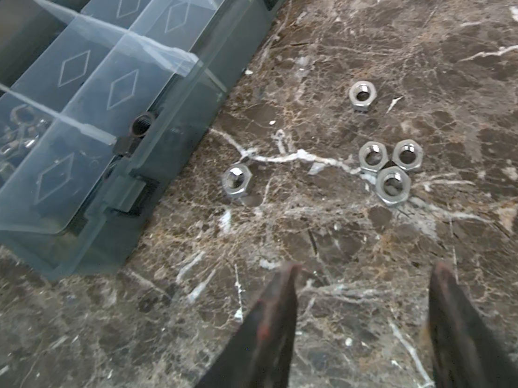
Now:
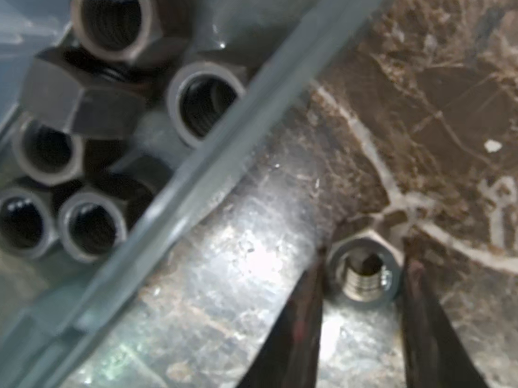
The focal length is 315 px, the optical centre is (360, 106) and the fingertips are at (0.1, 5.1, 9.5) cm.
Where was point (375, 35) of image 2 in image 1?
[227, 107]
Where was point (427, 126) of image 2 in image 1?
[250, 125]
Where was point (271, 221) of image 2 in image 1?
[198, 182]
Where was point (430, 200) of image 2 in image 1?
[256, 148]
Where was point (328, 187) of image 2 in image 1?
[219, 160]
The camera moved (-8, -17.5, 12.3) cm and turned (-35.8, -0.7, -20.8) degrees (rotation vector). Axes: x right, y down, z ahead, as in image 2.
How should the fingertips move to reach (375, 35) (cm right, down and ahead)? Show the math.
Match in image 1: (227, 107)
Lens distortion: small
Corrected for the turn = (227, 107) rotated by (35.8, 0.7, 20.8) degrees = (247, -183)
Shift in y = -183 - 35 = -218 px
Pixels from centre = -183 - 106 = -289 px
Depth = (focal length * move down - pixels from centre * move ahead) / shift = (315 * (-17.5) - (-289) * 12.3) / (-218) = (-5512.5 - (-3554.7)) / (-218) = -1957.8 / (-218) = 9.0 cm
Right of the camera = (x - centre x) * depth / focal length = (375 - 360) * 9.0 / 315 = 0.4 cm
Down from the camera = (y - centre y) * depth / focal length = (35 - 106) * 9.0 / 315 = -2.0 cm
Offset = (right, down, depth) - fingertips = (0.4, -2.0, 9.0) - (0.1, 5.1, 9.5) = (0.3, -7.1, -0.5) cm
Would closing now pinch that exact spot? no
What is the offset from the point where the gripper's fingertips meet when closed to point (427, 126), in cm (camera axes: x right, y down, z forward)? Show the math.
Match in image 1: (250, 125)
Lens distortion: small
Corrected for the turn = (250, 125) rotated by (35.8, 0.7, 20.8) degrees = (272, -142)
Shift in y = -142 - 126 = -268 px
Pixels from centre = -142 - 106 = -248 px
Depth = (focal length * move down - pixels from centre * move ahead) / shift = (315 * (-17.5) - (-248) * 12.3) / (-268) = (-5512.5 - (-3050.4)) / (-268) = -2462.1 / (-268) = 9.2 cm
Right of the camera = (x - centre x) * depth / focal length = (427 - 360) * 9.2 / 315 = 2.0 cm
Down from the camera = (y - centre y) * depth / focal length = (126 - 106) * 9.2 / 315 = 0.6 cm
Offset = (right, down, depth) - fingertips = (2.0, 0.6, 9.2) - (0.1, 5.1, 9.5) = (1.9, -4.5, -0.3) cm
Would closing now pinch that exact spot? no
